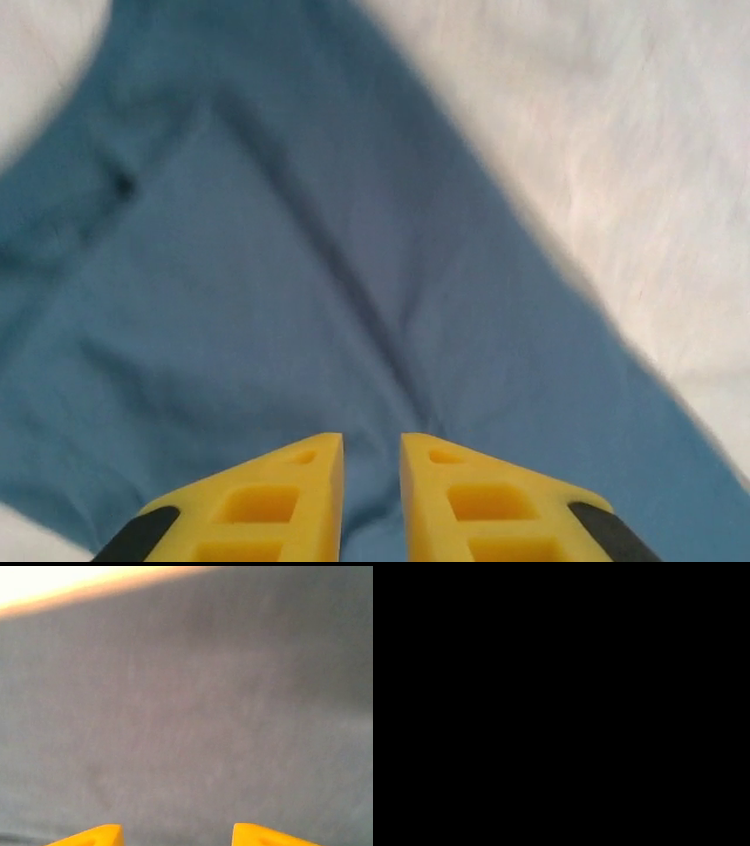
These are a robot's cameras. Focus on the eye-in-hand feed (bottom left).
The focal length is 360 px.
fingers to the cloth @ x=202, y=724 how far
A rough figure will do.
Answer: 5 centimetres.
